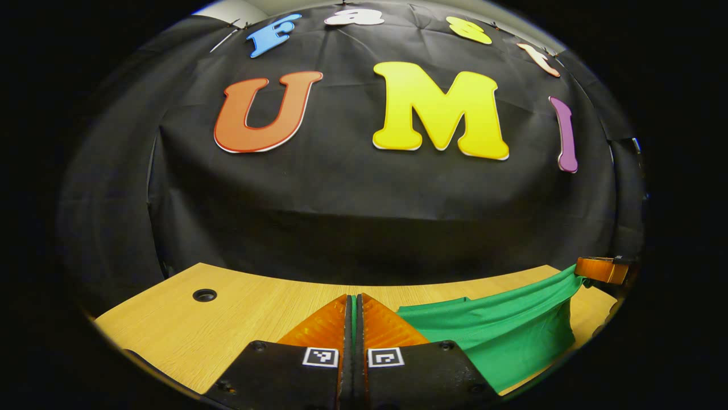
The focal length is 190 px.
Operator: So how far away from us is the point at column 381, row 102 in this picture?
A. 37.9 cm B. 55.9 cm
Robot: A.
Operator: Looking at this photo, what's the depth of the point at column 326, row 127?
A. 68.9 cm B. 38.4 cm
Robot: B.
Operator: Distance from the point at column 334, row 145 to the point at column 347, row 73?
A. 25.9 cm B. 15.8 cm
Robot: A.
Operator: How far does the point at column 451, row 99 lie from the point of view of this shot?
A. 34.5 cm B. 19.4 cm
Robot: A.
